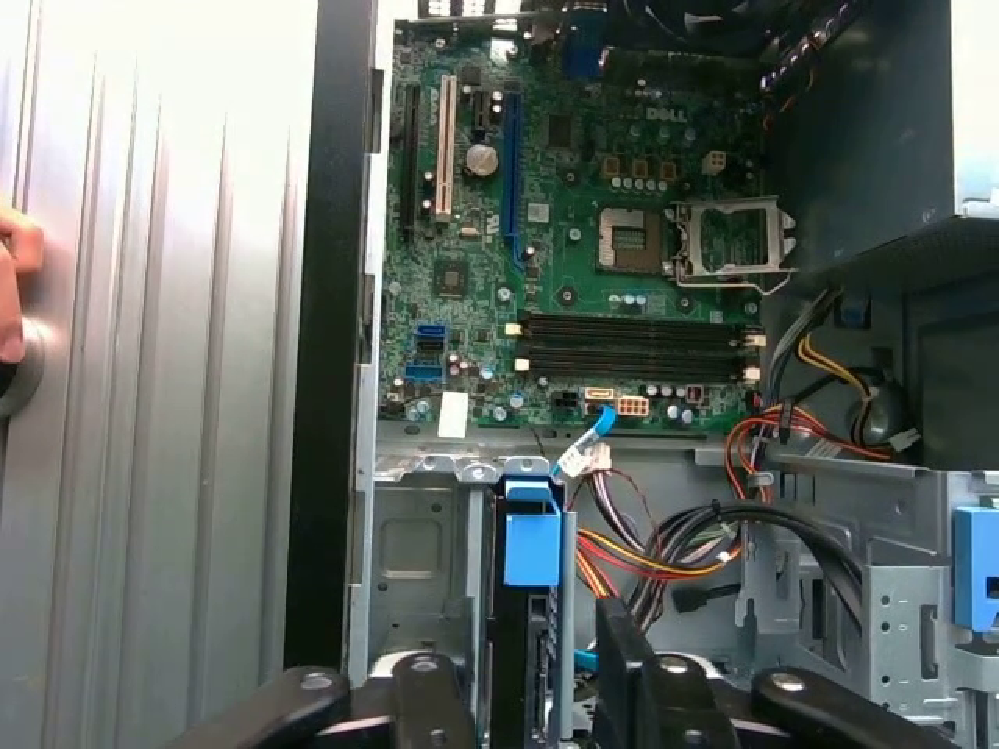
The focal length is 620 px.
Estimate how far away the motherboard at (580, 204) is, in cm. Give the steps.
Real size ~ 22.2 cm
Edges: (571, 424), (586, 75)
Apparent size = sqrt((586 - 571)**2 + (424 - 75)**2) = 349 px
Depth = focal length * real size / apparent size = 620 * 22.2 / 349 = 39.4 cm
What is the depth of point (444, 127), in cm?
37.0
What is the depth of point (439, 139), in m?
0.370
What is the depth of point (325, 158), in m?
0.211
